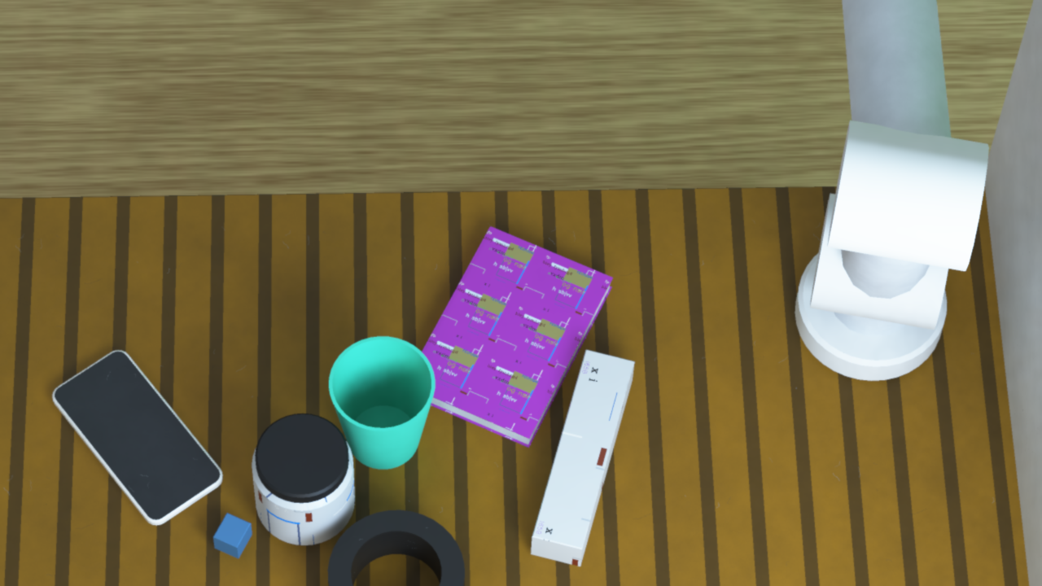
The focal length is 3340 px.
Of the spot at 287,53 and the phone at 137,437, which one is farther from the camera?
spot at 287,53
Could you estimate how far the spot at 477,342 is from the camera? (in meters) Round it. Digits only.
2.9
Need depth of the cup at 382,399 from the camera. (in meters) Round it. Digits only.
2.9
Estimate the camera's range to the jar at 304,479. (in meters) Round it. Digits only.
2.8
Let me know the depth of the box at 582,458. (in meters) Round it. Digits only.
2.9
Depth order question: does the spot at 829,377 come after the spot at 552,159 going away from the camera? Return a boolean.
false
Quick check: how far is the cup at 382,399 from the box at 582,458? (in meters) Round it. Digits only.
0.2
